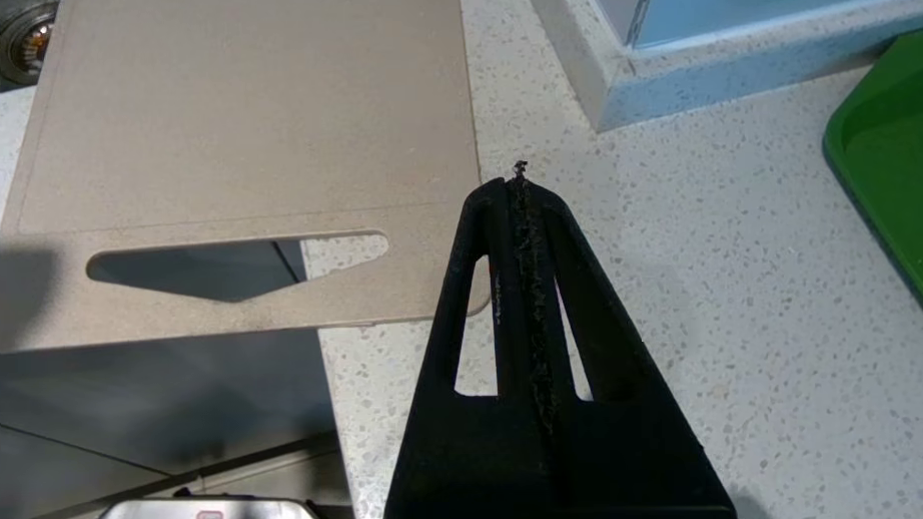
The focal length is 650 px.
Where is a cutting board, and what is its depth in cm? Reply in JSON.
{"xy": [251, 112], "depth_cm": 36.0}
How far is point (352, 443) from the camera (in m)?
0.28
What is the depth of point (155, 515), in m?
0.87
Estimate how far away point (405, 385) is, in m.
0.29
